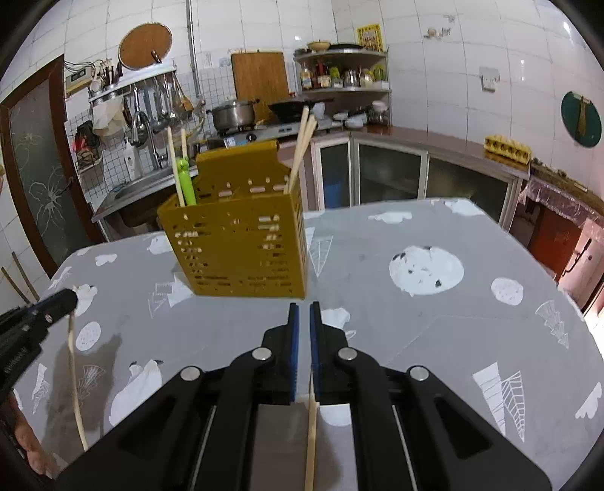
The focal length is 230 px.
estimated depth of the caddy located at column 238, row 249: 236 mm
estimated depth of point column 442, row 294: 240 mm
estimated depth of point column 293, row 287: 262 mm
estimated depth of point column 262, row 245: 234 mm
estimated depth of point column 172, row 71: 952 mm
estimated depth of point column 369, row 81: 1398 mm
